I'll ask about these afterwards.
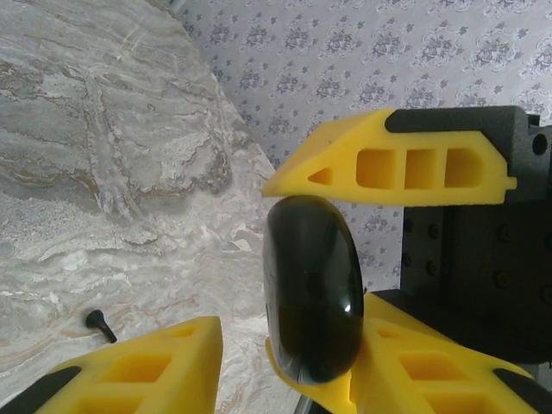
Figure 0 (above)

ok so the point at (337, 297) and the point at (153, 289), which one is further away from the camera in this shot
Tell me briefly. The point at (153, 289).
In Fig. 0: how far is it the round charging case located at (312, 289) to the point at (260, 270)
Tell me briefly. 44.0cm or so.
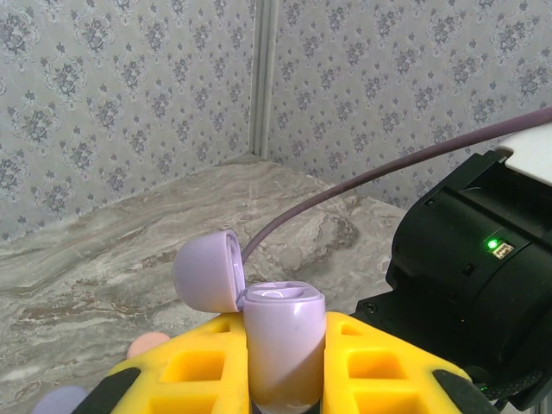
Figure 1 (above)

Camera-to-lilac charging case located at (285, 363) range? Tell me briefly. 7.1cm.
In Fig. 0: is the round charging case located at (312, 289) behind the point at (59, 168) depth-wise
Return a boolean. false
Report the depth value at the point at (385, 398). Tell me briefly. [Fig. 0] The point at (385, 398) sits about 6.1cm away.
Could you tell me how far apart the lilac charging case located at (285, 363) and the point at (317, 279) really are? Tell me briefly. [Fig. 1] Roughly 46.2cm in a straight line.
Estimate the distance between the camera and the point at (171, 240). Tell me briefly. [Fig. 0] About 39.6cm from the camera.
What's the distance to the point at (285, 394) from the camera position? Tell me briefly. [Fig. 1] 7.1cm, roughly.
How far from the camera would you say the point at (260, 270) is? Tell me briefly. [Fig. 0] 50.2cm or so.
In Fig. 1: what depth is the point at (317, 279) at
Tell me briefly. Maybe 52.2cm.
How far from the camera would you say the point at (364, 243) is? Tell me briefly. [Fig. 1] Roughly 61.8cm.
